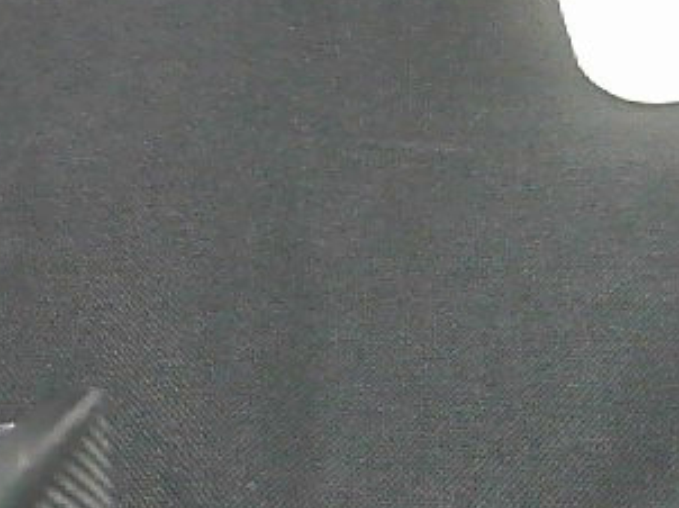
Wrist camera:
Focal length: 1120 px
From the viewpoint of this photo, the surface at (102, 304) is 43.1 centimetres away.
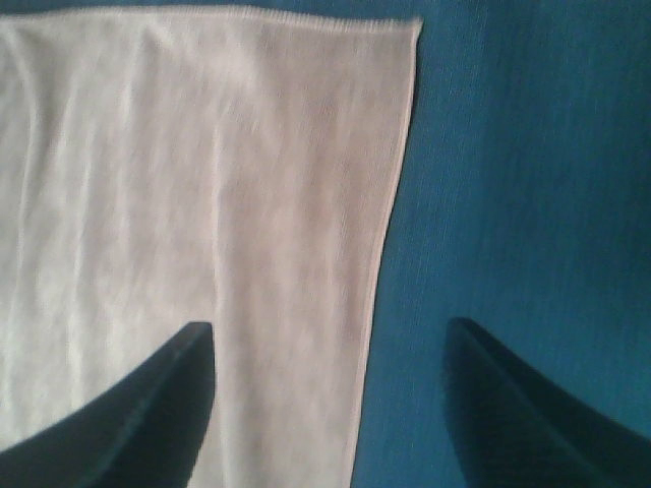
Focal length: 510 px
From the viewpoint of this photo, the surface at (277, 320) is 30.2 centimetres away.
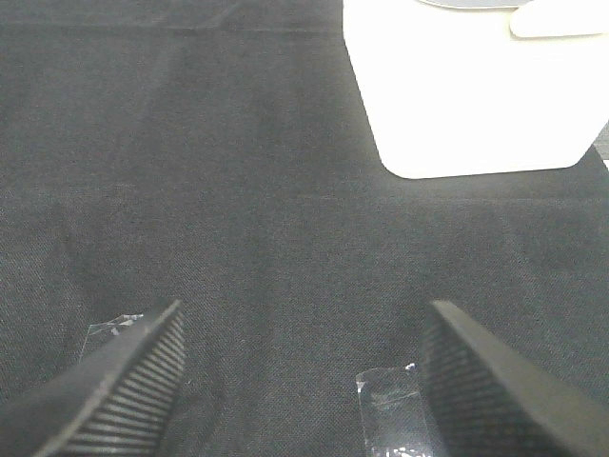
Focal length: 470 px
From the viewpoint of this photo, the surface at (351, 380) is 35.7 centimetres away.
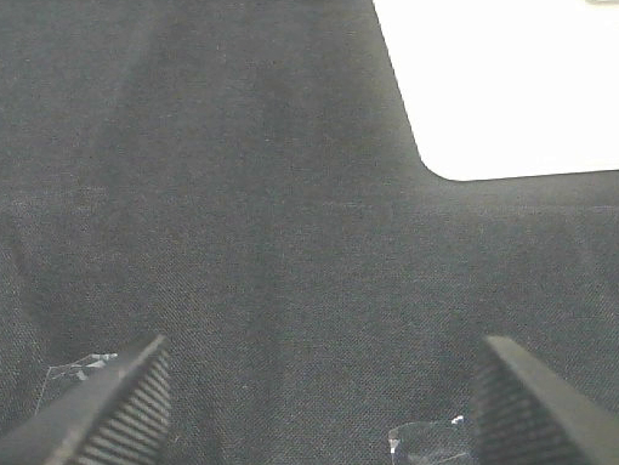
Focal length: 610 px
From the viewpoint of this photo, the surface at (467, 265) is 43.7 centimetres away.
